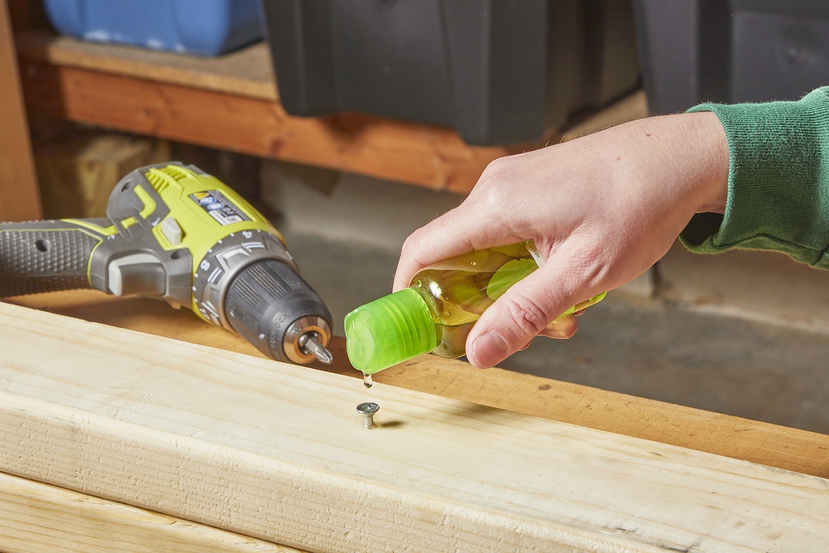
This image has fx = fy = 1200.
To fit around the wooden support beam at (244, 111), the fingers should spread 73 millimetres.
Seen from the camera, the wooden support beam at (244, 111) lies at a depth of 821 millimetres.
